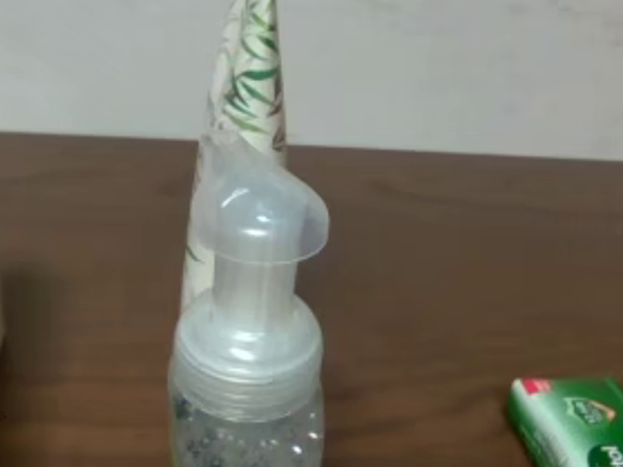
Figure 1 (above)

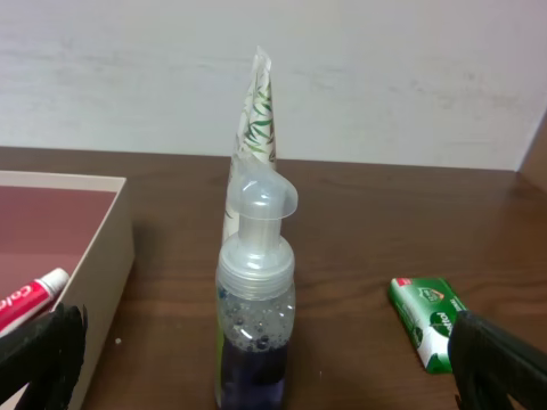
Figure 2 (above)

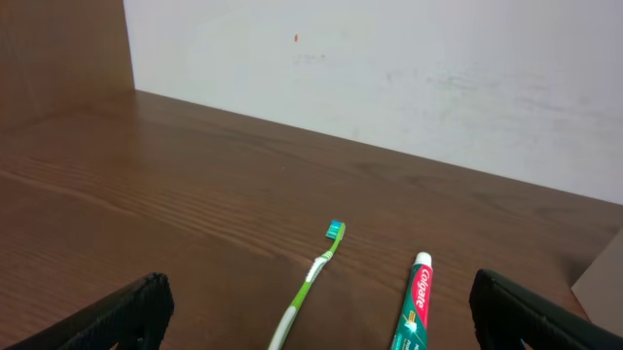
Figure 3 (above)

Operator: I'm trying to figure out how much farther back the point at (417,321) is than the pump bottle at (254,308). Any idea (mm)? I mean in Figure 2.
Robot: 121mm
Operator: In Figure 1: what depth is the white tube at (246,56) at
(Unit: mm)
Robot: 251mm
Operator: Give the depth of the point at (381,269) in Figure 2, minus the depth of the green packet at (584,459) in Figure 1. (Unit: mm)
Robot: 91mm
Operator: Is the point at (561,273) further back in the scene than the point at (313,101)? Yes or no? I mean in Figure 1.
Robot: no
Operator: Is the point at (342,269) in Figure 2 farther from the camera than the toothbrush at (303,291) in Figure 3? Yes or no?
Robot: yes
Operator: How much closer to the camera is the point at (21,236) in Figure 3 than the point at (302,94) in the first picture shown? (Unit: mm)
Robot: 291mm
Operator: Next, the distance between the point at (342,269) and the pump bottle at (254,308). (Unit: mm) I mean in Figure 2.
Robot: 224mm
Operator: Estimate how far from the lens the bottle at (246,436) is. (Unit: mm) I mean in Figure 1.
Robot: 187mm
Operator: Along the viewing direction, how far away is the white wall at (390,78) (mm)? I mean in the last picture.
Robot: 557mm
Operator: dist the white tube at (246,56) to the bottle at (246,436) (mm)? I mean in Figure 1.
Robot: 131mm
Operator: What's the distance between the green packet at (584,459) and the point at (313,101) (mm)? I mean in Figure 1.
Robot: 375mm
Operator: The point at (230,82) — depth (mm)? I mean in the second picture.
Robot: 549mm
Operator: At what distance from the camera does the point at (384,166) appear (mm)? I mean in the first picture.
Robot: 611mm
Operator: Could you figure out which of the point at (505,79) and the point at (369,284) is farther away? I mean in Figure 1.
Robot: the point at (505,79)
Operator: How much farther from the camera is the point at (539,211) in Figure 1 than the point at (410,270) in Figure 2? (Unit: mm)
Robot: 165mm
